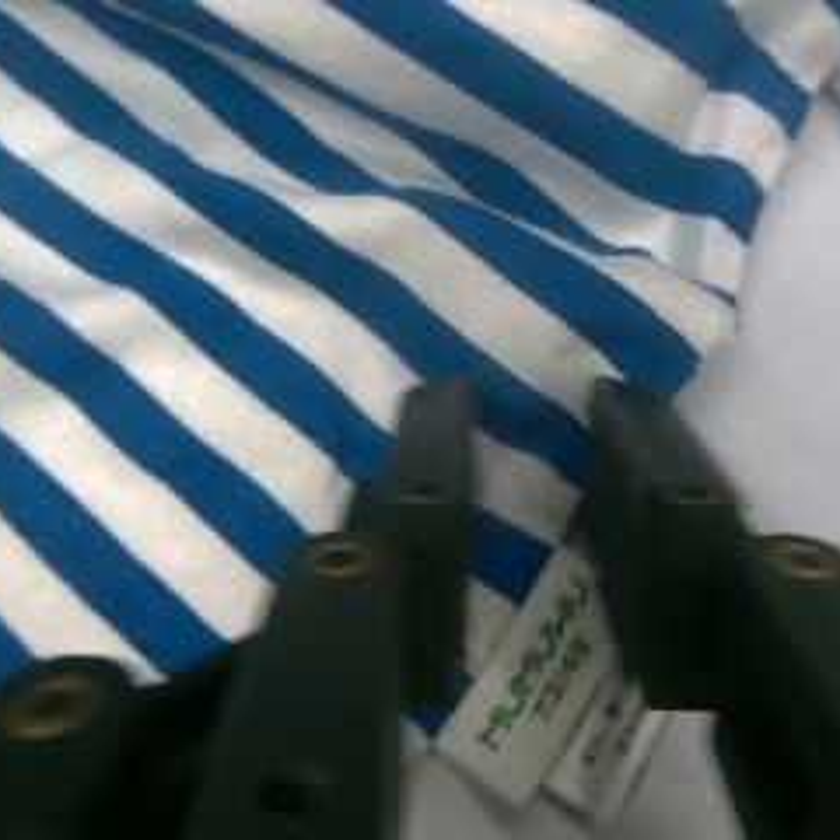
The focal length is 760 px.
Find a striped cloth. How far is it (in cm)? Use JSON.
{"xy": [131, 225], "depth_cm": 10.2}
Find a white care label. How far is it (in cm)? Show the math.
Location: (502, 740)
Opposite edges: (478, 778), (596, 592)
Apparent size = √((596 - 478)² + (778 - 592)²) = 220 px
True size ≈ 2.6 cm
Depth = focal length · true size / apparent size = 760 · 2.6 / 220 = 9.0 cm
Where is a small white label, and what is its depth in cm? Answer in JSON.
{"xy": [596, 778], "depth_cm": 9.7}
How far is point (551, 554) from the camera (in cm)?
8.8
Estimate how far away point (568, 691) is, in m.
0.090
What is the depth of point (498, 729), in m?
0.090
